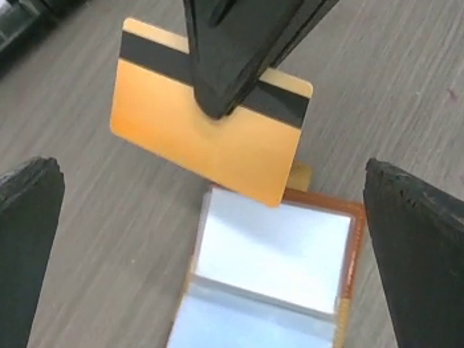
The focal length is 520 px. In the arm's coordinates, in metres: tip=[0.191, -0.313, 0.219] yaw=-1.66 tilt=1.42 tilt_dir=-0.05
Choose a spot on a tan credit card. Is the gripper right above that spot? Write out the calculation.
Tan credit card: at (244, 150)
Where the gripper would land: (302, 300)
Offset right in the image ≈ -0.001 m
Offset up in the image ≈ 0.031 m
Image right, in the arm's axes = (cos(yaw), sin(yaw)) = (cos(-1.66), sin(-1.66)) = (-0.089, -0.996)
Image up, in the arm's axes = (-sin(yaw), cos(yaw)) = (0.996, -0.089)
Move = offset right × image right + offset up × image up = -0.001 × (-0.089, -0.996) + 0.031 × (0.996, -0.089) = (0.031, -0.002) m
Goal = tip + move = (0.191, -0.313) + (0.031, -0.002) = (0.222, -0.315) m
Length of the move = √(0.031² + (-0.002)²) = 0.031 m
Lined up (within 0.02 m)? 0.031 ≥ 0.02, so no
